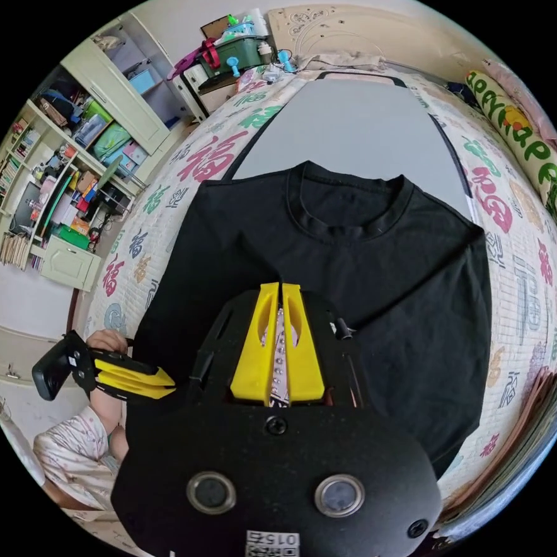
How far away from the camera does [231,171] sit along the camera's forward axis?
0.345 metres

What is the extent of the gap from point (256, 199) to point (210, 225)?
0.089 m

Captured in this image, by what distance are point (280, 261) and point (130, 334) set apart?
361 mm

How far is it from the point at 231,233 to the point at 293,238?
0.101 metres

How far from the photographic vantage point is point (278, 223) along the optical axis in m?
0.253

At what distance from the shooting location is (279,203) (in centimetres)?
26.3

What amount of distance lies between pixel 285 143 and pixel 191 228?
0.272m

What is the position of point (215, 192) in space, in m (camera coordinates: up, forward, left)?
(0.171, 0.311, 0.123)

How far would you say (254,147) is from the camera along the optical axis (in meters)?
0.357

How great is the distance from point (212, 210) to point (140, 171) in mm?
2445

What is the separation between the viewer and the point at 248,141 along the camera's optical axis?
0.380m

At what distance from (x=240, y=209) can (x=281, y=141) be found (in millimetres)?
215

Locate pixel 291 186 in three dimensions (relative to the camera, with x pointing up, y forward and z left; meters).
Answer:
(0.149, 0.267, -0.022)

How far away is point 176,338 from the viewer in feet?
0.784

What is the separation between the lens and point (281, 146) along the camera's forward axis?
1.069 ft

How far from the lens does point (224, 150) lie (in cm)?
39.9

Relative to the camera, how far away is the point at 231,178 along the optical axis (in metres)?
0.336

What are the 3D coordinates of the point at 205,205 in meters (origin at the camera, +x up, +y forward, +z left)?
(0.140, 0.303, 0.138)
